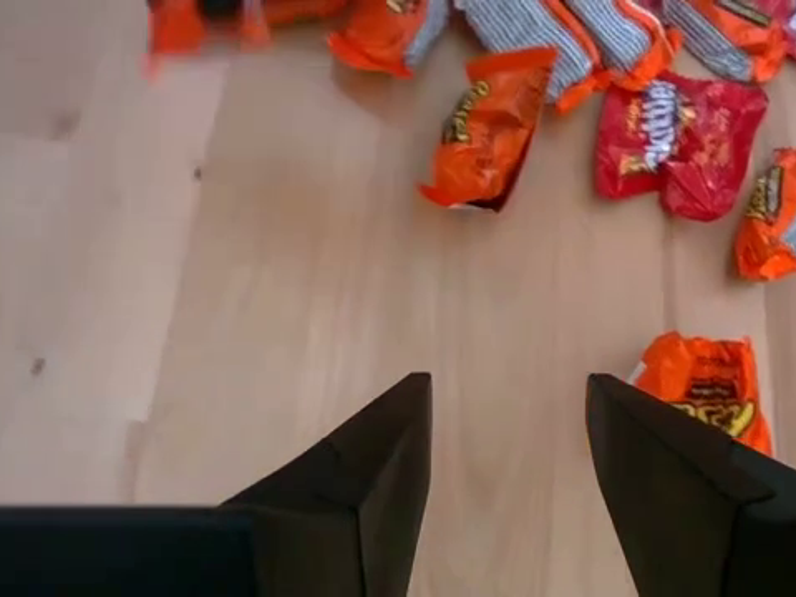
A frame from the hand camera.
> In gripper-forward terms, how far away is the red wrapper at pixel x=677, y=126 from the tips?
About 14.2cm
> How far left/right must the TCP travel to sit in line with the red wrapper at pixel x=677, y=126?
Right: 7.7cm
> The red wrapper at pixel x=677, y=126: how far above or below the gripper axis, as the wrist camera sees it?
Up: 4.9cm
